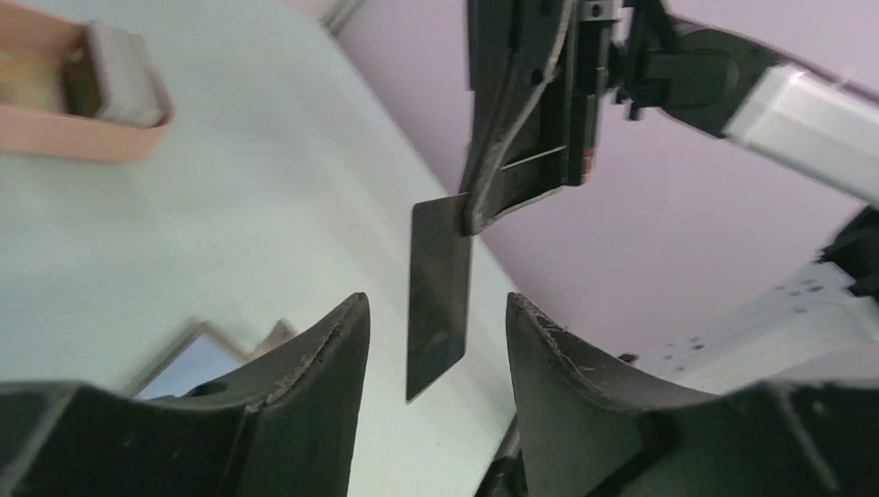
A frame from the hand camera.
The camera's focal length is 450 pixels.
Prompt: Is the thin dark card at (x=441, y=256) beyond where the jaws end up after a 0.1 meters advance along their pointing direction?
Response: No.

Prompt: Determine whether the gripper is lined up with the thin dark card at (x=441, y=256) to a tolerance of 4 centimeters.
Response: Yes.

